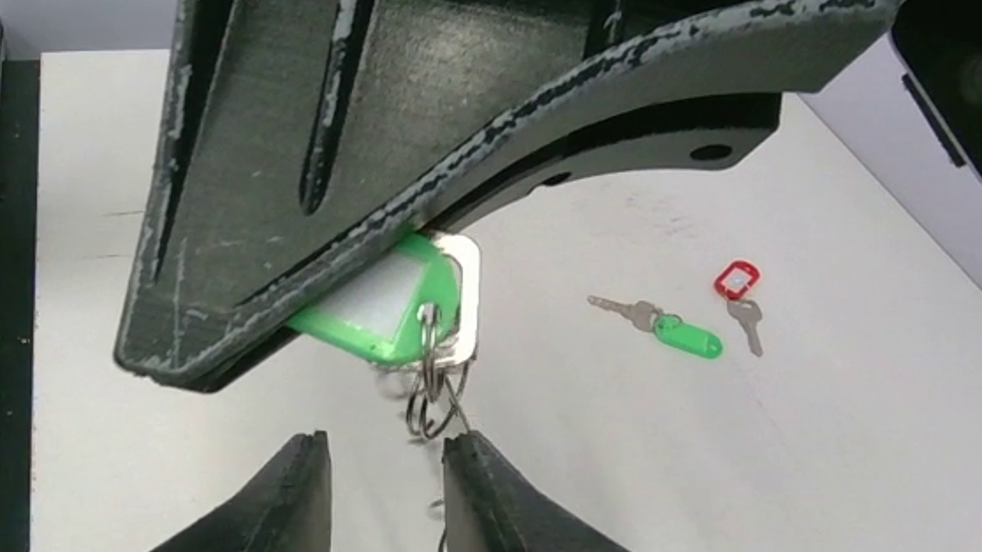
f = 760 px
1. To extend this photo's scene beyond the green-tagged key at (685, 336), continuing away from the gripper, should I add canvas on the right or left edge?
Right
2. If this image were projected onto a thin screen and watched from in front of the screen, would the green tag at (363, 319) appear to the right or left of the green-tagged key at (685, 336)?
Left
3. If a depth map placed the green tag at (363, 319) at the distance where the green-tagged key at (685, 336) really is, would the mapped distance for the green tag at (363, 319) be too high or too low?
Too high
